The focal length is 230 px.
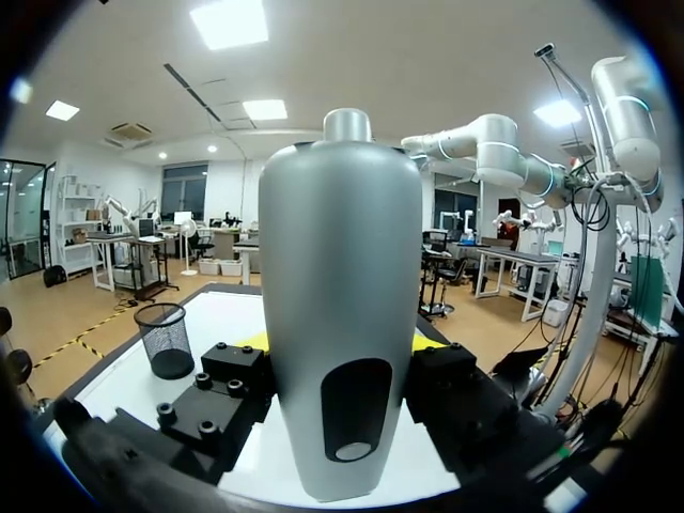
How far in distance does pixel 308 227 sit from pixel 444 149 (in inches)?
28.47

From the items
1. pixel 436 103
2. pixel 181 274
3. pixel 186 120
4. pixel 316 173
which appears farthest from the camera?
pixel 181 274

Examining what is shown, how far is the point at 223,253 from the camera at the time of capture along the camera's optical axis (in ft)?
12.627

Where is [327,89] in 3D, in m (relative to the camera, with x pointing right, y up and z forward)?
(-0.175, 1.960, 2.267)

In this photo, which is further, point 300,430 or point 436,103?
point 436,103

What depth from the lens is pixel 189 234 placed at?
337.7cm

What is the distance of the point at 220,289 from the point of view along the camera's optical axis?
2.182ft

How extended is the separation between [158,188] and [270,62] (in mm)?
5237

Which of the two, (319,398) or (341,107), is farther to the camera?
(341,107)

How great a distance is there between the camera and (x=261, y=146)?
415.9 cm

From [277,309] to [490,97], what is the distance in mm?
3096

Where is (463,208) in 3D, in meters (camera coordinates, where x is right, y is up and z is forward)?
(3.062, 1.016, 5.065)

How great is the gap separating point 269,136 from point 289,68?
79.17 inches

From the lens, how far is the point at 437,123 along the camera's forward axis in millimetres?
2907

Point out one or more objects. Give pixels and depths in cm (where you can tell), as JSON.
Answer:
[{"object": "silver-grey inspection probe", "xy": [339, 320], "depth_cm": 6.5}, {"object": "black mesh cup", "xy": [167, 339]}]

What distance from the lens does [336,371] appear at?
6.5cm

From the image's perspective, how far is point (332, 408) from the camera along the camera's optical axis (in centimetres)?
6.4

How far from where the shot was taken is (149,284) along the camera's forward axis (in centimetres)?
215.4
